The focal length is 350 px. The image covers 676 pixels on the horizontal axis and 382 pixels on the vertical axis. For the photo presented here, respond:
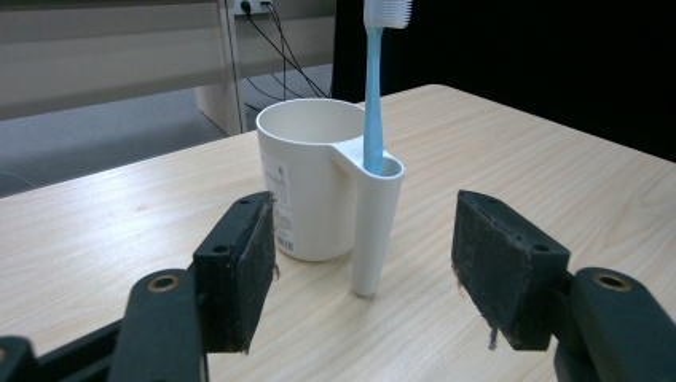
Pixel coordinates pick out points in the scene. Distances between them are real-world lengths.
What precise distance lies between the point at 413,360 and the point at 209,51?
1.539 metres

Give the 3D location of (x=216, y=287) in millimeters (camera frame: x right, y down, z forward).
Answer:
(-24, 19, 69)

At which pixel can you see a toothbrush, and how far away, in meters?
(375, 88), 0.163 meters

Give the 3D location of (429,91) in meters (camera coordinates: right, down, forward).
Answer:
(0.153, -0.168, 0.579)

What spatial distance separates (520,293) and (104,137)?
7.081ft

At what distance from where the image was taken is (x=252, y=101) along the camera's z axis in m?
2.092

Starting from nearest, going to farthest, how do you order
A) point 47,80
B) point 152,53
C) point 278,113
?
point 278,113, point 47,80, point 152,53

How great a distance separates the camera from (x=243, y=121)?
1734 mm

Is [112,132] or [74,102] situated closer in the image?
[74,102]

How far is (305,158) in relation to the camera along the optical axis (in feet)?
0.652

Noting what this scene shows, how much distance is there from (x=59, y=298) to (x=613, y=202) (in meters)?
0.465

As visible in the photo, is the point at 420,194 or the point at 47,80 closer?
the point at 420,194

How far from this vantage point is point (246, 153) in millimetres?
384

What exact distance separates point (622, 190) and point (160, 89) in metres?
1.523

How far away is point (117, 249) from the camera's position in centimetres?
25.7

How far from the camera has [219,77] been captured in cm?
152.5

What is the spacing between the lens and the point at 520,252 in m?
0.072

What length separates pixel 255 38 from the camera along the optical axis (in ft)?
4.986
